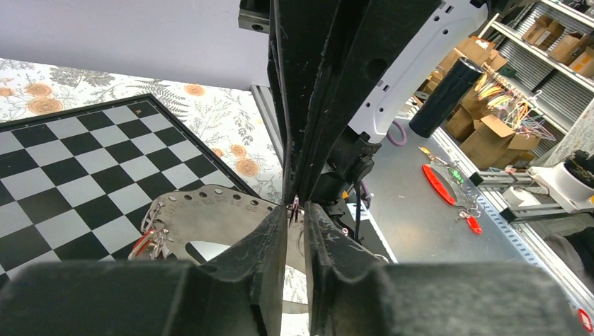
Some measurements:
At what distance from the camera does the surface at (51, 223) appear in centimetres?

31.2

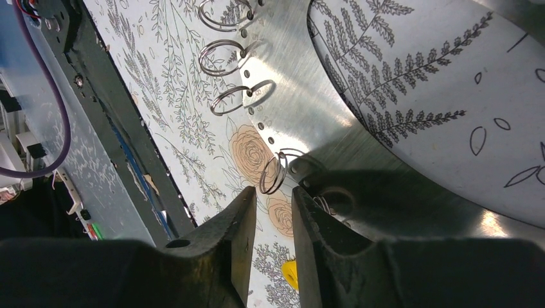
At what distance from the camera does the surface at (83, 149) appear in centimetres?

38.6

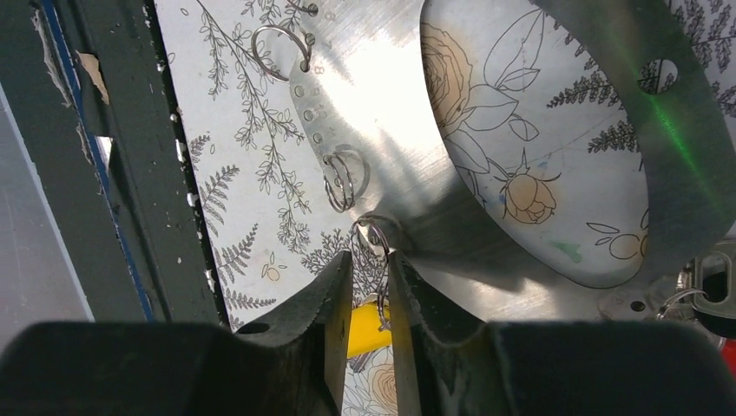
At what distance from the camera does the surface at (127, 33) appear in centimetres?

16.9

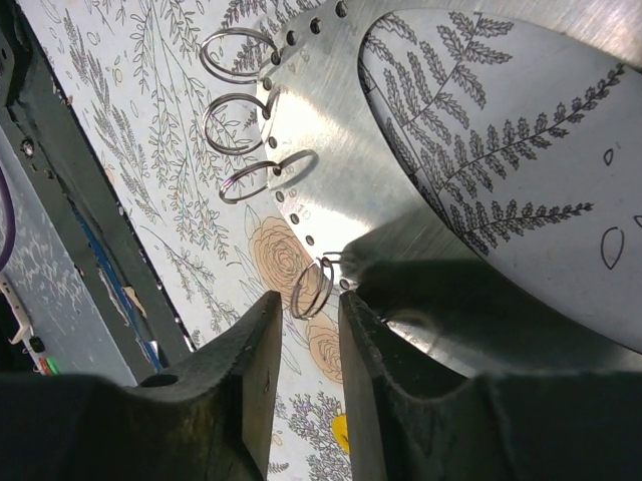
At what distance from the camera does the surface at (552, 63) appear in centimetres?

9.1

